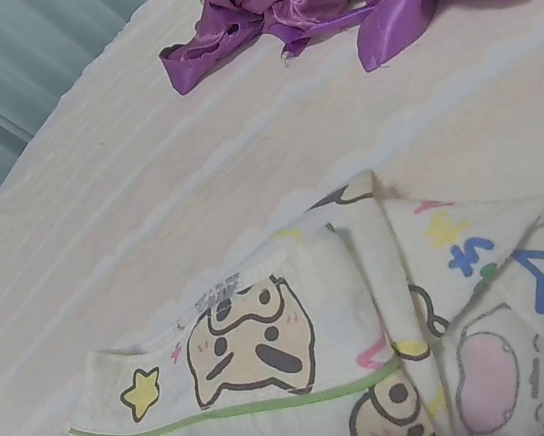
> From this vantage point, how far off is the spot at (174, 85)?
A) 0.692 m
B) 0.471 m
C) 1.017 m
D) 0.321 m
D
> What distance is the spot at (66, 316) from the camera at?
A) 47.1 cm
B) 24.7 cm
B
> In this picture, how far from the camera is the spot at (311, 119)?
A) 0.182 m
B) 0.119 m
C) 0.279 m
A
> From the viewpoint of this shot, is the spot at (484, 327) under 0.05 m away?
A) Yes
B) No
B
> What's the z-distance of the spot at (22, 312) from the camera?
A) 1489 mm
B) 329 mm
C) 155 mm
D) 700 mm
B
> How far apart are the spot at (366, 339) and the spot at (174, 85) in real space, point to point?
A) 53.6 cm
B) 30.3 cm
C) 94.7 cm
B
